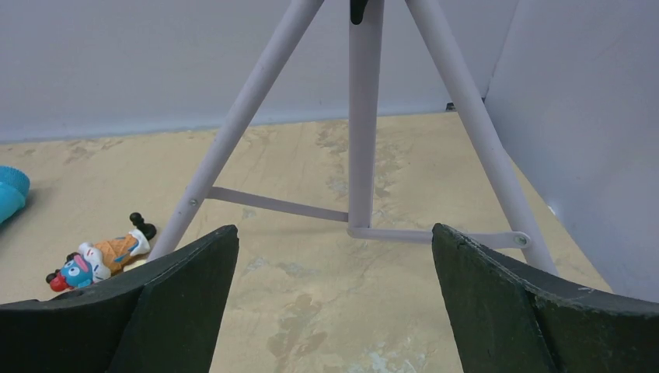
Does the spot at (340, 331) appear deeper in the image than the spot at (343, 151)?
No.
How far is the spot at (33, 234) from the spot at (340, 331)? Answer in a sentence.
The distance from the spot at (33, 234) to the spot at (340, 331) is 349 mm.
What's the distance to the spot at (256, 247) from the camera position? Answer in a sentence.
The estimated depth of the spot at (256, 247) from the camera is 344 mm.
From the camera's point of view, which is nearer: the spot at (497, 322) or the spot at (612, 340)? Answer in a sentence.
Out of the spot at (497, 322) and the spot at (612, 340), closest to the camera is the spot at (612, 340).
